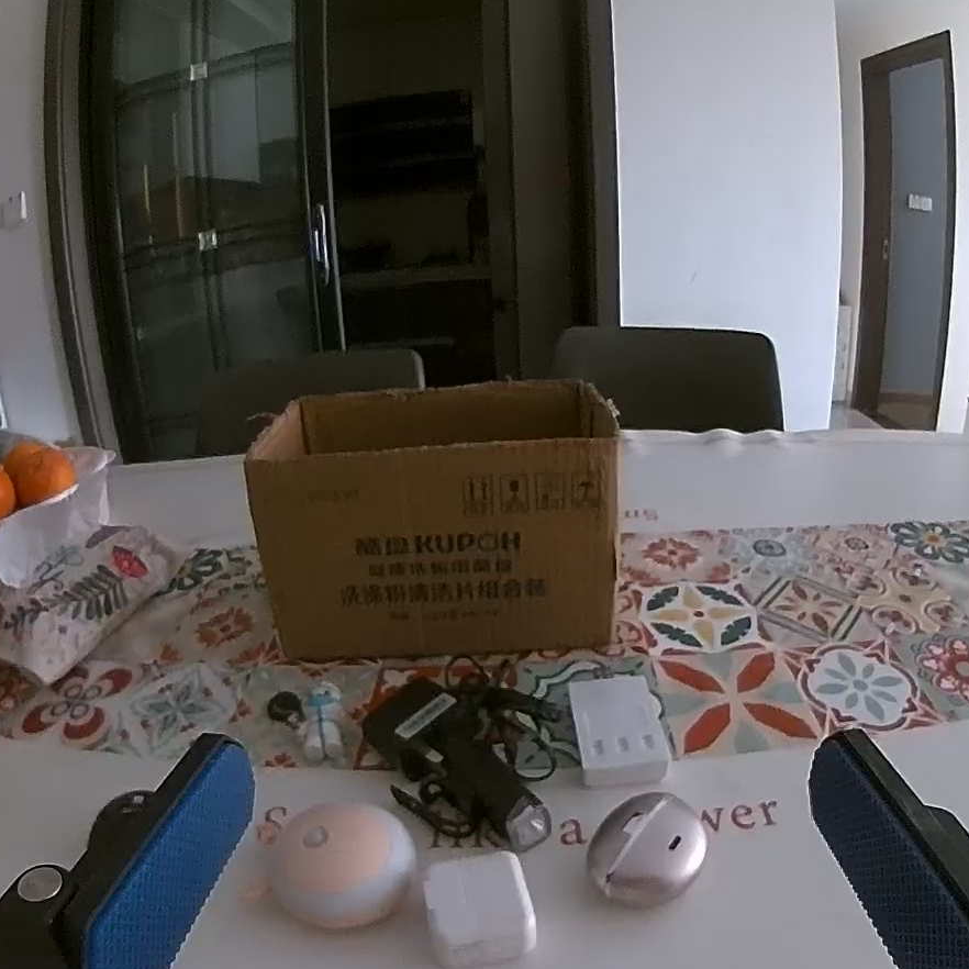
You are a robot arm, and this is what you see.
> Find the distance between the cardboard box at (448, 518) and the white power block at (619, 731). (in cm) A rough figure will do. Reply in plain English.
The segment joining the cardboard box at (448, 518) and the white power block at (619, 731) has a length of 16 cm.
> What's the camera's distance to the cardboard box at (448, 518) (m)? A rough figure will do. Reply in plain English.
The z-distance from the camera to the cardboard box at (448, 518) is 0.41 m.
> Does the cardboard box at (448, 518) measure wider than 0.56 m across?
nope
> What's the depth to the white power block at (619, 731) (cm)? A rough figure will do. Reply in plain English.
From the viewpoint of this photo, the white power block at (619, 731) is 37 cm away.
